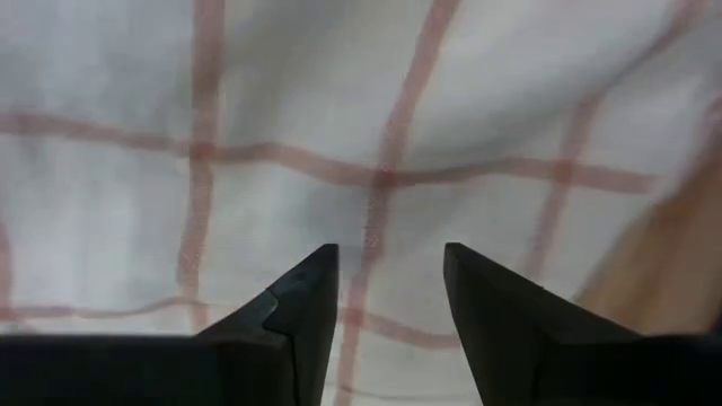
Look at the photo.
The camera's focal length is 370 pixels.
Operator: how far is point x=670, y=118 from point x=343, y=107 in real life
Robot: 10.1 centimeters
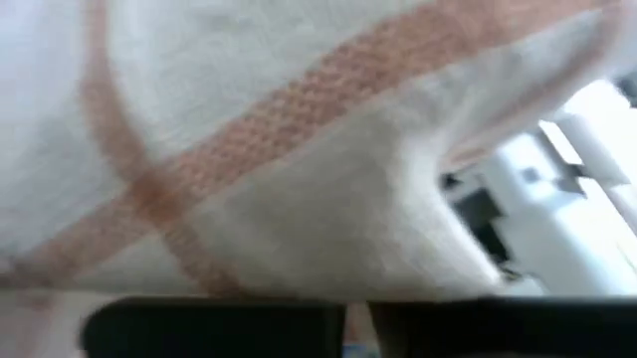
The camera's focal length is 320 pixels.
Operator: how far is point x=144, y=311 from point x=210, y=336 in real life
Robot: 0.7 centimeters
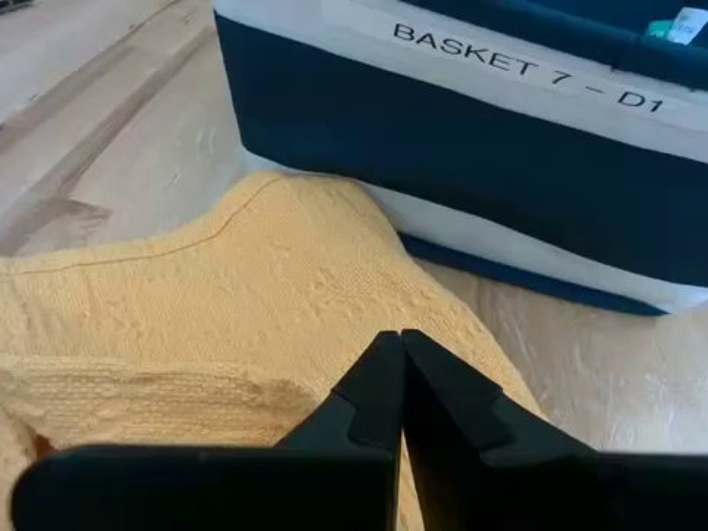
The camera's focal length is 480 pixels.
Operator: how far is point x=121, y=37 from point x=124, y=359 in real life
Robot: 28.4 centimeters
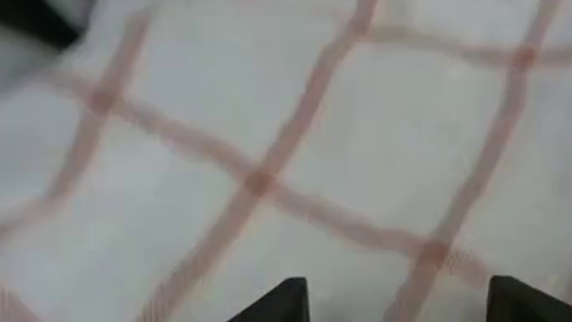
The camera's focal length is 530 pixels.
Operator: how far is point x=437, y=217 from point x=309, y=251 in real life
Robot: 3.5 centimeters
